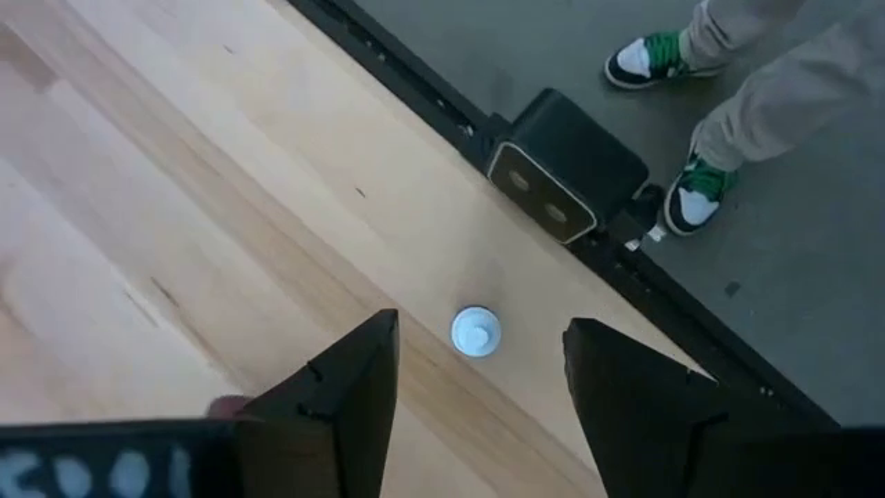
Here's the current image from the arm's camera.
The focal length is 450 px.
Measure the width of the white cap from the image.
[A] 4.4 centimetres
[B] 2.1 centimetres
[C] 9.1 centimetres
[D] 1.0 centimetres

[B]

